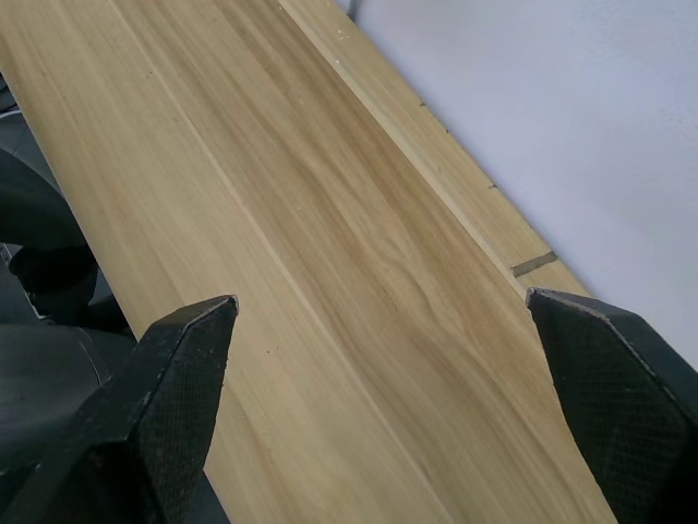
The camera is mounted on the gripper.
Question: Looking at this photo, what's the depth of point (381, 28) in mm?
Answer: 415

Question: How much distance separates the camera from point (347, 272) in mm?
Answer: 296

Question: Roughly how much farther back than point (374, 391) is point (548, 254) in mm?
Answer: 76

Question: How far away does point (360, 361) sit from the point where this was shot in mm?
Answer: 272

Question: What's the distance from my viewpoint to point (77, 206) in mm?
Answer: 277

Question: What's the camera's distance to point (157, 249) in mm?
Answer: 274

